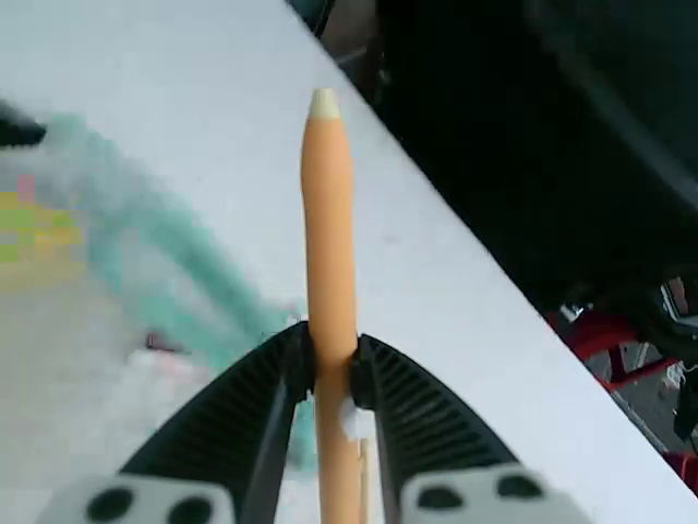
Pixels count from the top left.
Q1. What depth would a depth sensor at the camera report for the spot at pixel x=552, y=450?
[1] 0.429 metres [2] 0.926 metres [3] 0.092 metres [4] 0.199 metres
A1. 1

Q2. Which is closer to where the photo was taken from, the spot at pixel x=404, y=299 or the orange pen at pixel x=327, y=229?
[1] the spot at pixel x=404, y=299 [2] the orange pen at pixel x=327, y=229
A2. 2

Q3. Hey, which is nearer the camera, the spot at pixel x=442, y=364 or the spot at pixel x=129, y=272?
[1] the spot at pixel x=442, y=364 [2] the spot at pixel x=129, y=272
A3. 2

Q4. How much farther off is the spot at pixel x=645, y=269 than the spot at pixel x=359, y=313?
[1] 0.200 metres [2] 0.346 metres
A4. 1

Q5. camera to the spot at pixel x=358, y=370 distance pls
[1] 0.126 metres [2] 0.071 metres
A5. 1

